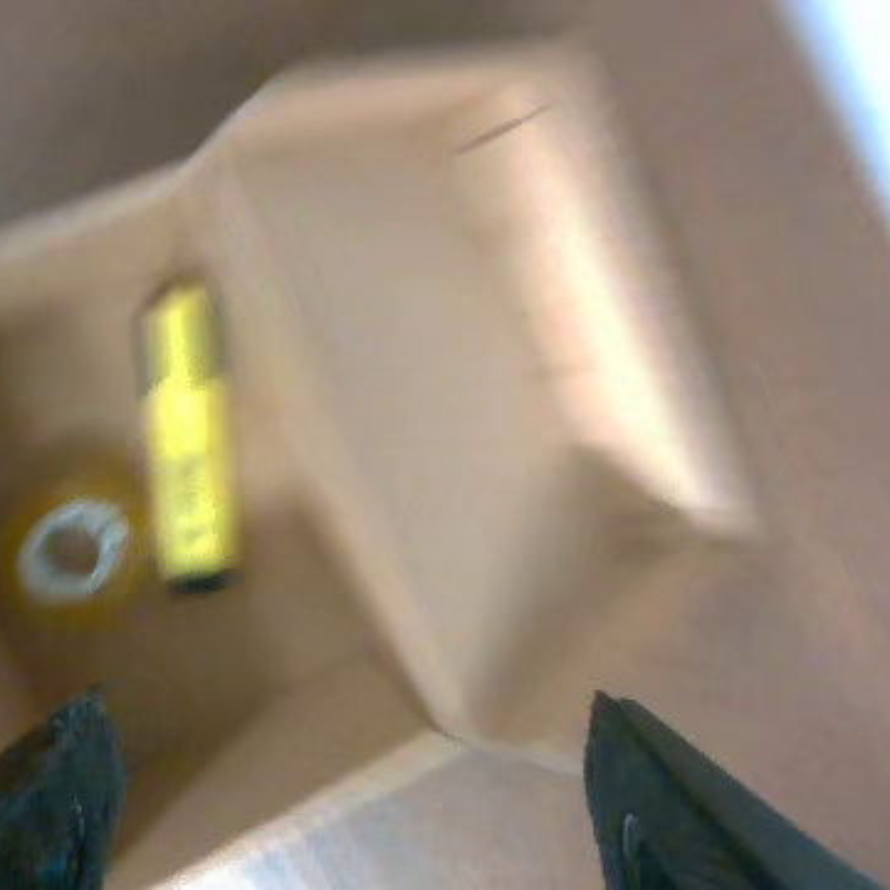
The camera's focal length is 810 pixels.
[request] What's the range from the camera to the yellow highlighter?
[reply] 32.6 centimeters
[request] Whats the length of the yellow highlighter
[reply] 12.7 centimeters
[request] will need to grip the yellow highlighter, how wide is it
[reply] 3.3 centimeters
